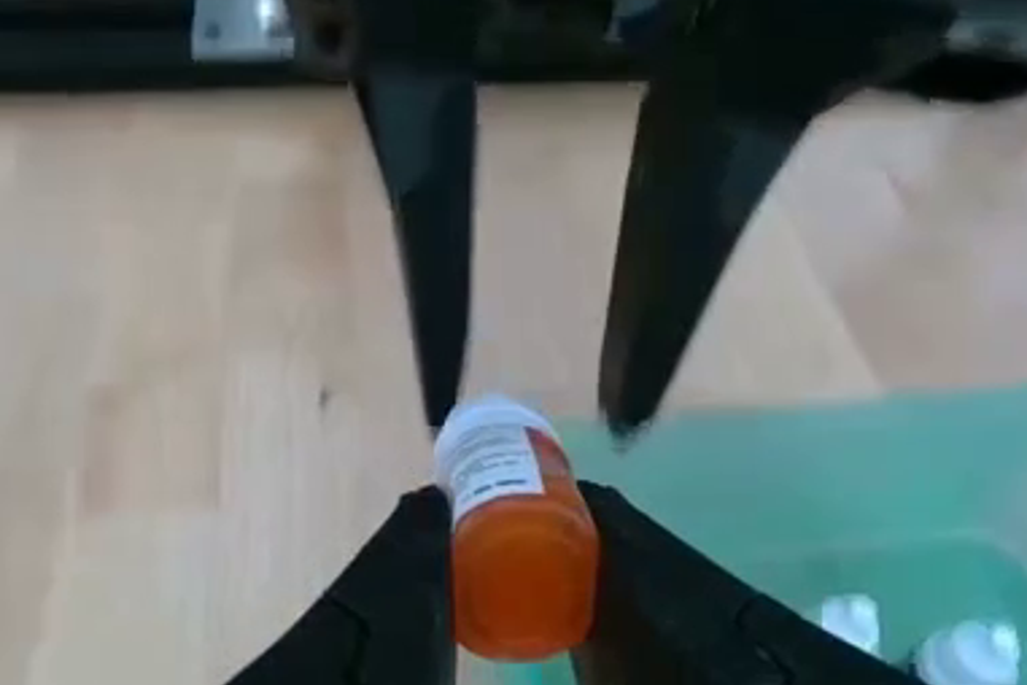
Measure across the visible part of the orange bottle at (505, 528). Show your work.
True span ≈ 1.5 cm
Edges: (452, 534), (592, 519)
Apparent span = √((592 - 452)² + (534 - 519)²) = 141 px
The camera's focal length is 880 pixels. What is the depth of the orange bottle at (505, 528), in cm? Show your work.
Depth = focal length × true span / apparent span = 880 × 1.5 / 141 = 9.4 cm
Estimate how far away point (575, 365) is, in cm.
31.5
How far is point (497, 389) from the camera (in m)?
0.306
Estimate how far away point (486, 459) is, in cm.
10.7
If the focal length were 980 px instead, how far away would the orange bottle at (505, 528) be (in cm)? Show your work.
Depth = focal length × true span / apparent span = 980 × 1.5 / 141 = 10.4 cm
